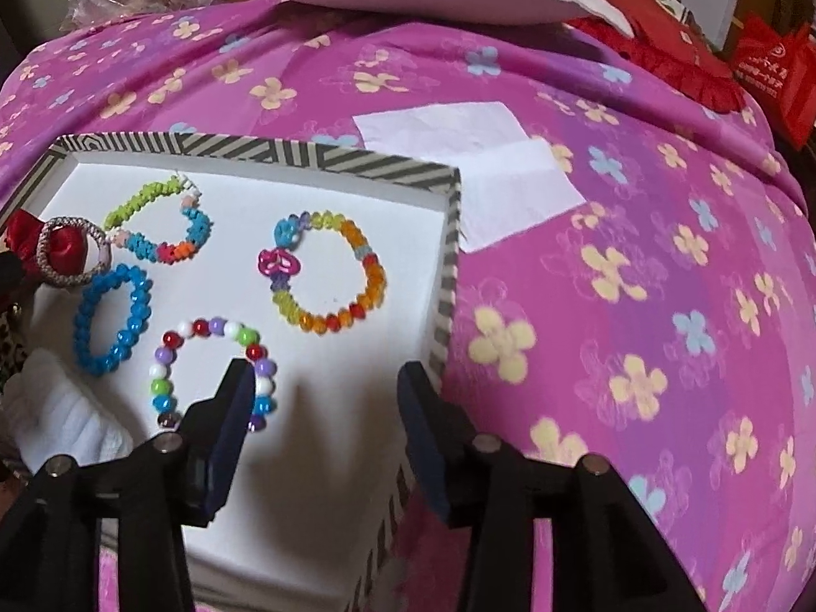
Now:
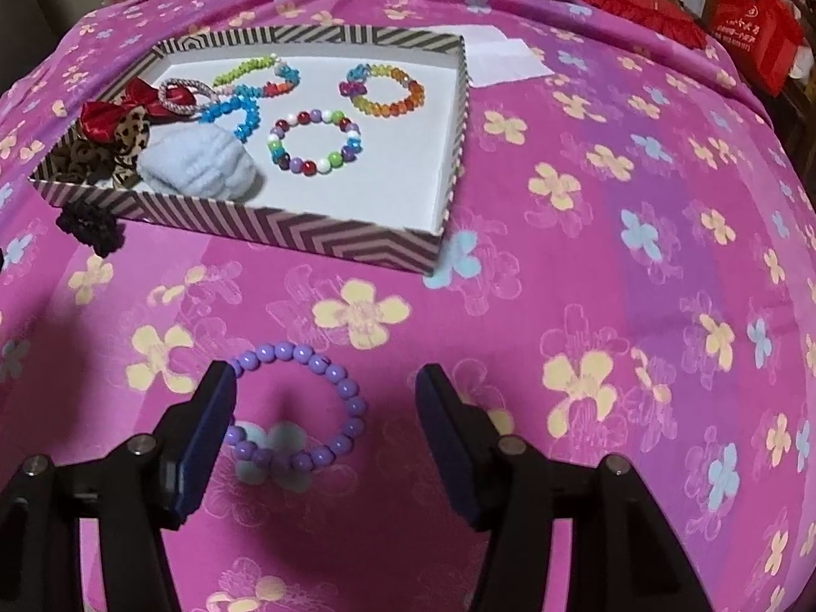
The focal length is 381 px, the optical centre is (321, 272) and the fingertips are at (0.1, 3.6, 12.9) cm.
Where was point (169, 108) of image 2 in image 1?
[48, 276]
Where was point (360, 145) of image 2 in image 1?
[274, 400]
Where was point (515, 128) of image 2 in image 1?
[517, 346]
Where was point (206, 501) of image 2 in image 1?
out of view
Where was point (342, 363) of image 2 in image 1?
out of view
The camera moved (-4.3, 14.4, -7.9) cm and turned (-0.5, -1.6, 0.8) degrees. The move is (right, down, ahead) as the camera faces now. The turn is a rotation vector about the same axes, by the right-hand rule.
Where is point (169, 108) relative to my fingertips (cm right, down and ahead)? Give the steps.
Same point in image 1: (48, 276)
Lens distortion: too large to triangulate
Estimated depth ≈ 28.4 cm
Right of the camera ≈ -12.9 cm
Down from the camera ≈ -13.9 cm
From the fingertips = (right, down, depth) - fingertips = (-12.9, -13.9, 28.4) - (0.1, 3.6, 12.9) = (-13.0, -17.5, 15.5) cm
Between the fingers? no
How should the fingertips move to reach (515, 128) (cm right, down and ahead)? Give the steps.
Same point in image 1: (517, 346)
Lens distortion: too large to triangulate
Estimated depth ≈ 24.8 cm
Right of the camera ≈ 14.7 cm
Down from the camera ≈ -10.9 cm
From the fingertips = (right, down, depth) - fingertips = (14.7, -10.9, 24.8) - (0.1, 3.6, 12.9) = (14.6, -14.5, 11.9) cm
Between the fingers? no
